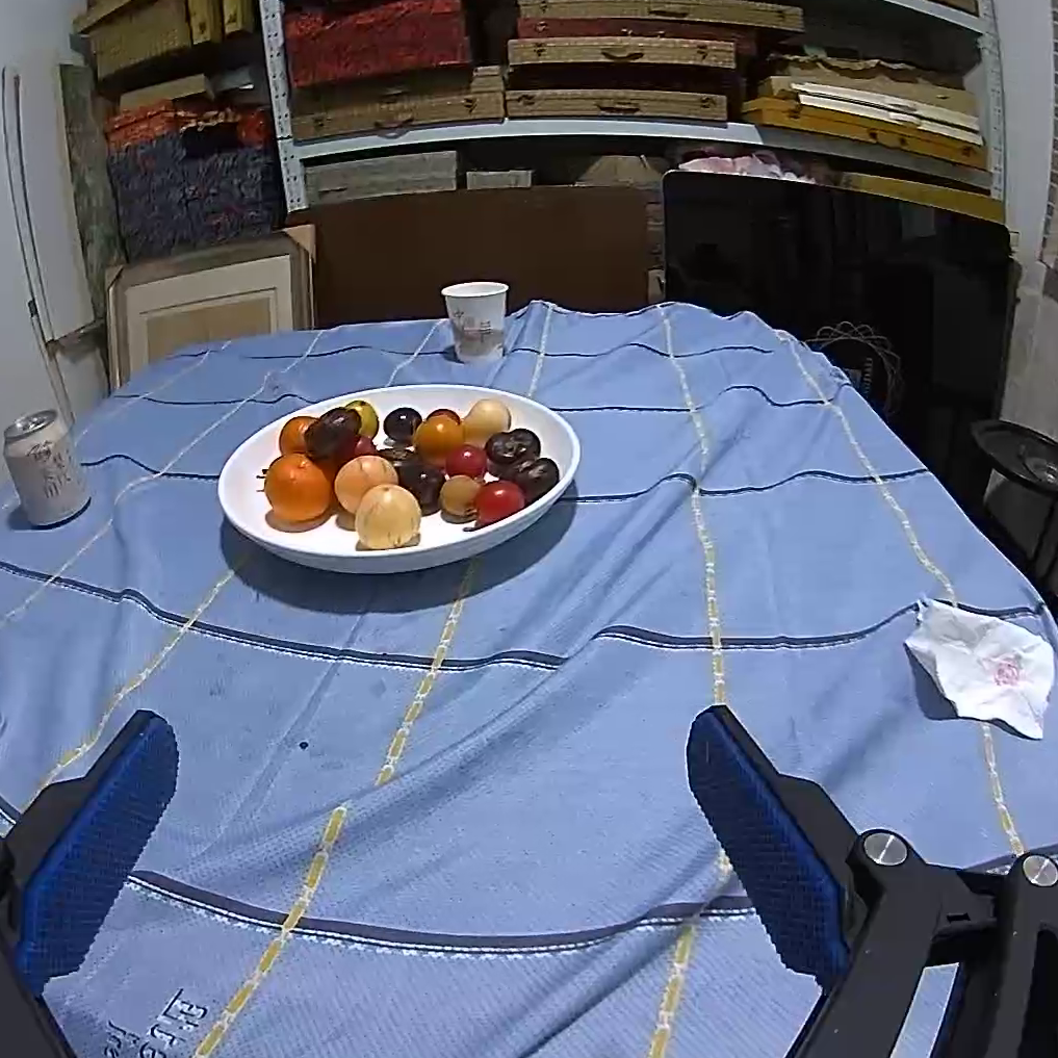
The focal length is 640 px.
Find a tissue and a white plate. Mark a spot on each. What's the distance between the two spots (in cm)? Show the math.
Tissue: at (977, 660), depth ≈ 23.4 cm
White plate: at (236, 499), depth ≈ 42.8 cm
Offset in the image plane ≈ 42.1 cm
Depth offset = 42.8 − 23.4 = 19.4 cm
Total distance = √(offset in the image plane² + depth offset²) = √(42.1² + 19.4²) = 46.4 cm
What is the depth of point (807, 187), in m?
1.11
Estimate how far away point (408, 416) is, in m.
0.51
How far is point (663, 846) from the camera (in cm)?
21.0
